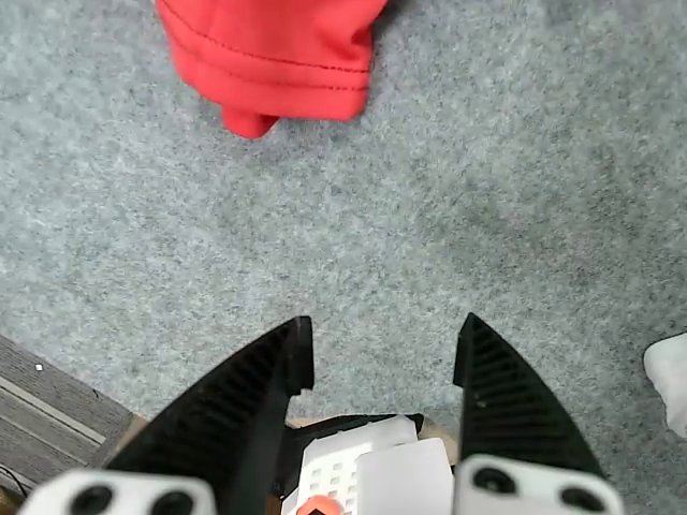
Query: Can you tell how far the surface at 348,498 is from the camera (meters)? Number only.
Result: 0.239
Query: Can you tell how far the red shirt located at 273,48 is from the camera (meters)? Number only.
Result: 0.148
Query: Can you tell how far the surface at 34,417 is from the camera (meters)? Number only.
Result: 1.332
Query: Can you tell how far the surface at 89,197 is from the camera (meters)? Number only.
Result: 0.208
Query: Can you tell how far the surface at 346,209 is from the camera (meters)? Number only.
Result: 0.204
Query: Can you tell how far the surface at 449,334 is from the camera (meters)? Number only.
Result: 0.224
